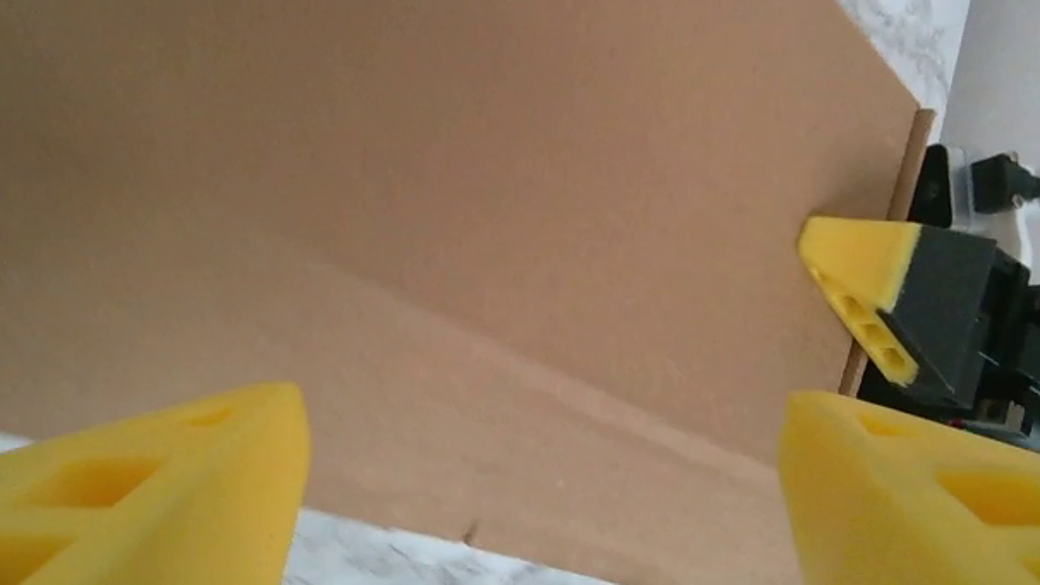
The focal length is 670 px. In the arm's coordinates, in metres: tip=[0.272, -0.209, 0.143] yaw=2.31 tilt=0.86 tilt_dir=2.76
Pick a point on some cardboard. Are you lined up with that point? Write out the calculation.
Cardboard: at (472, 112)
Spot straight below the gripper: (323, 315)
Error right in the picture ≈ 0.038 m
Error up in the picture ≈ 0.041 m
Picture right, in the arm's axes = (cos(yaw), sin(yaw)) = (cos(2.31), sin(2.31)) = (-0.674, 0.739)
Picture up, in the arm's axes = (-sin(yaw), cos(yaw)) = (-0.739, -0.674)
Move = error right · picture right + error up · picture up = 0.038 · (-0.674, 0.739) + 0.041 · (-0.739, -0.674) = (-0.056, 0.000) m
Goal = tip + move = (0.272, -0.209) + (-0.056, 0.000) = (0.216, -0.209) m
Length of the move = √((-0.056)² + 0.000²) = 0.056 m
Lined up (within 0.02 m)? 0.056 ≥ 0.02, so no
